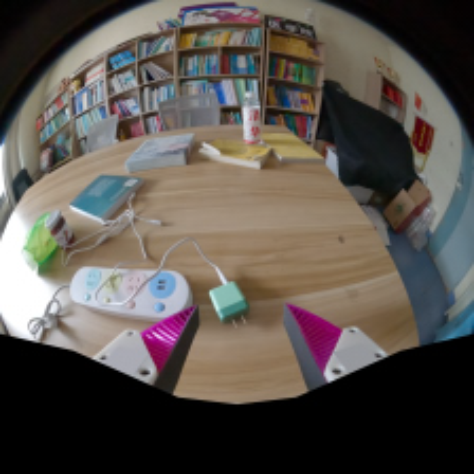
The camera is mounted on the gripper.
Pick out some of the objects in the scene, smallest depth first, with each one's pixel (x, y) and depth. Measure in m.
- green charger: [229, 301]; 0.226 m
- white cable: [113, 227]; 0.344 m
- teal book: [104, 195]; 0.405 m
- white bottle: [250, 108]; 0.501 m
- thick gray book: [176, 149]; 0.520 m
- open yellow book: [223, 151]; 0.545 m
- open yellow book: [290, 149]; 0.596 m
- gray chair: [187, 111]; 1.144 m
- gray chair: [102, 134]; 1.315 m

